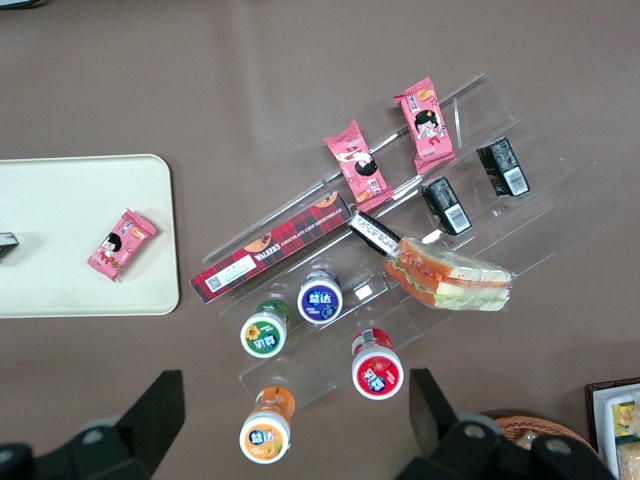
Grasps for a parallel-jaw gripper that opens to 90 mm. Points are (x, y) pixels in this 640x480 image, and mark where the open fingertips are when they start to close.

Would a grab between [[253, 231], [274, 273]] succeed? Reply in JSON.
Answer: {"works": true}

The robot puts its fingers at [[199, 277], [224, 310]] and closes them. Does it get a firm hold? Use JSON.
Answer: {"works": false, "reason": "off_balance"}

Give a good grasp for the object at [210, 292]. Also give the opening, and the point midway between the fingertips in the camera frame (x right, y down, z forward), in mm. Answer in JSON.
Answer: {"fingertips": [[261, 228], [283, 265]], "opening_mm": 61, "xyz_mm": [-73, 9, 549]}

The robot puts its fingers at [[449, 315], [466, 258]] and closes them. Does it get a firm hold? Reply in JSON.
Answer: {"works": true}

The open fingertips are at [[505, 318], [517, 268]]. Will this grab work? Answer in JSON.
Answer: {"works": false, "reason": "slips"}

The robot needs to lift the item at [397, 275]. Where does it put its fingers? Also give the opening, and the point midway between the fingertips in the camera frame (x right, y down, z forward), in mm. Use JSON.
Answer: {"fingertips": [[422, 313], [450, 251]], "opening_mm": 71, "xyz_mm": [117, 44, 400]}

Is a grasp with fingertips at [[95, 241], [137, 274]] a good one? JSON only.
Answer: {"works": true}

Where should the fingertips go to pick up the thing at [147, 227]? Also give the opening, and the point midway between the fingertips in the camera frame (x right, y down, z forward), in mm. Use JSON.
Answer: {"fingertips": [[100, 237], [143, 266]], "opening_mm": 85, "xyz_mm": [-335, 19, 634]}

